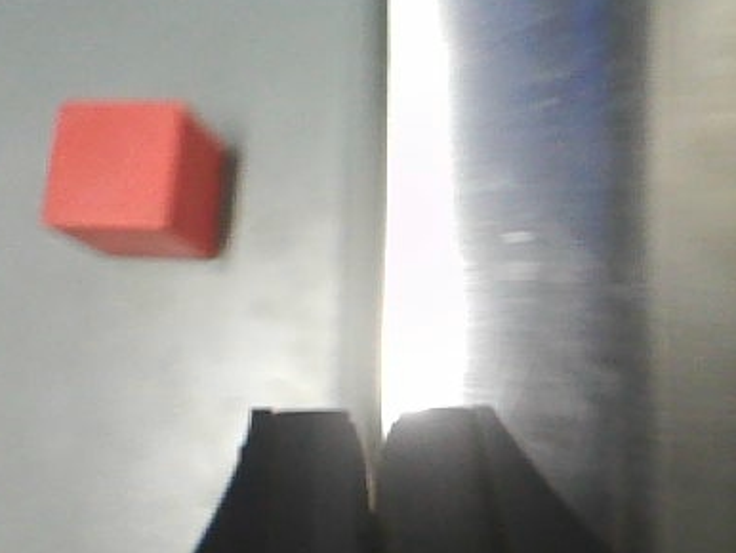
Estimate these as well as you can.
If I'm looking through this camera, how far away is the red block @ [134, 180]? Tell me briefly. Close to 9.9in.
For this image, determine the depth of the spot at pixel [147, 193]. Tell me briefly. It's 9.8in away.
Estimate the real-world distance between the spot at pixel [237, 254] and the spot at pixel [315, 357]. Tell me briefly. Approximately 1.6in.
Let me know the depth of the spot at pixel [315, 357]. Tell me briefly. I'd estimate 10.7in.
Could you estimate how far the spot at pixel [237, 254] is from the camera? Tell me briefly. 11.2in or so.
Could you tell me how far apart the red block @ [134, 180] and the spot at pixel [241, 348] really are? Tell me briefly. Approximately 2.3in.
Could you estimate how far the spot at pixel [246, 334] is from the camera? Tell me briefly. It's 10.9in away.
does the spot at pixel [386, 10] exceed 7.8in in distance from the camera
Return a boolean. true
